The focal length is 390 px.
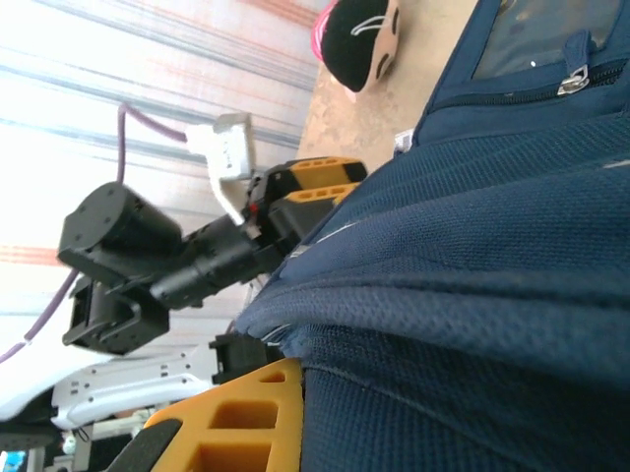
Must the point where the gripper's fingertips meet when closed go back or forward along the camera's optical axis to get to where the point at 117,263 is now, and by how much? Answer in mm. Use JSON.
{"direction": "forward", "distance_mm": 149}

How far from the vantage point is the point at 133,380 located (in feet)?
1.529

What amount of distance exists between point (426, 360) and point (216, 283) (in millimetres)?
236

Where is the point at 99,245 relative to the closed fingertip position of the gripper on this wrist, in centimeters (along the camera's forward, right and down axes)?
(13.9, -13.3, -2.9)

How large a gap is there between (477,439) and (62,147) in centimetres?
74.0

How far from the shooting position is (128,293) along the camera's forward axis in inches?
10.49

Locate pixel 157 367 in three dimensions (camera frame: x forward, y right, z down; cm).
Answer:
(48.2, -20.0, 16.7)

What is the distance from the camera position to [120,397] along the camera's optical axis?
0.457 m

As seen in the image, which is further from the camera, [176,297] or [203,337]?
[203,337]

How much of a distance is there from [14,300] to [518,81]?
829 millimetres

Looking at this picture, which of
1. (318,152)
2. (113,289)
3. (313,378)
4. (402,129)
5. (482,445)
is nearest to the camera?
(482,445)

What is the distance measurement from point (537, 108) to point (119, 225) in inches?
10.63

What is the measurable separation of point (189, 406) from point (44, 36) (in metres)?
0.702

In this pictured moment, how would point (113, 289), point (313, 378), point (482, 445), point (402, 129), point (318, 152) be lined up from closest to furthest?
point (482, 445) → point (313, 378) → point (113, 289) → point (402, 129) → point (318, 152)

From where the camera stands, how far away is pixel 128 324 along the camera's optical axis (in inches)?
11.08

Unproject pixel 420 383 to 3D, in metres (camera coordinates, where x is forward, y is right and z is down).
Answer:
(0.060, 0.016, 0.023)

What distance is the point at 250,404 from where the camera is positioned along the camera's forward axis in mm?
72

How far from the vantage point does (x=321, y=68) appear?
0.663 metres

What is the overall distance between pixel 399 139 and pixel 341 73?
4.60 inches

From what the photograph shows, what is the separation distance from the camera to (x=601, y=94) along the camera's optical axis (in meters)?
0.214

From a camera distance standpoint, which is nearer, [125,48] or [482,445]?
[482,445]

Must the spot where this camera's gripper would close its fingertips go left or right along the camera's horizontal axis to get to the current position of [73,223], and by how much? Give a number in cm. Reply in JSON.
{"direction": "left", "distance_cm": 15.9}

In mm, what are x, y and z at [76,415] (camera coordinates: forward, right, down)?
(442, -279, 210)

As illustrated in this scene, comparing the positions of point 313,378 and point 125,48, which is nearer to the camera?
point 313,378

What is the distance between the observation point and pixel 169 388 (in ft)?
1.560

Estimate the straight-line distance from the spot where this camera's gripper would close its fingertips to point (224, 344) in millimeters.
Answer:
458

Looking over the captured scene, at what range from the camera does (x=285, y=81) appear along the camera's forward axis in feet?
2.351
